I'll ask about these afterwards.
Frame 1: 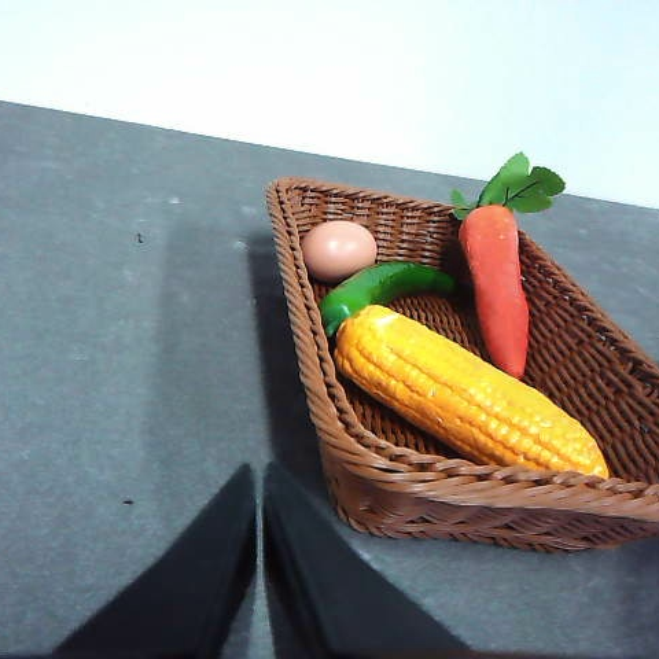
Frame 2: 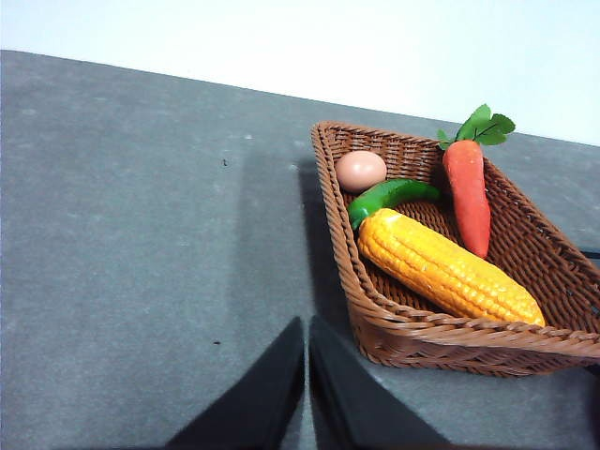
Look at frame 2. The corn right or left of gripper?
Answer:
Right
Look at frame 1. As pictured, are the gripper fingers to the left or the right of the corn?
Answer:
Left
